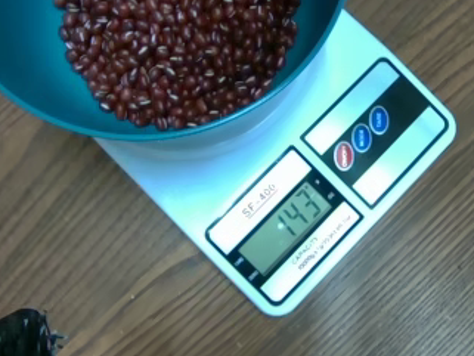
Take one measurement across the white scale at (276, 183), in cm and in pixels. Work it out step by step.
True size ~ 15.2 cm
Edges: (186, 234), (379, 41)
Apparent size = sqrt((379 - 186)**2 + (234 - 41)**2) = 273 px
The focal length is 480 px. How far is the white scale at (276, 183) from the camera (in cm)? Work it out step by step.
Distance = focal length * true size / apparent size = 480 * 15.2 / 273 = 26.7 cm
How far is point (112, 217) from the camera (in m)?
0.275
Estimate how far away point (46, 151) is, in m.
0.282
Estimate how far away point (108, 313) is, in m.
0.265
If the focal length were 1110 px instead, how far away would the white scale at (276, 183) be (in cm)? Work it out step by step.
Distance = focal length * true size / apparent size = 1110 * 15.2 / 273 = 61.8 cm
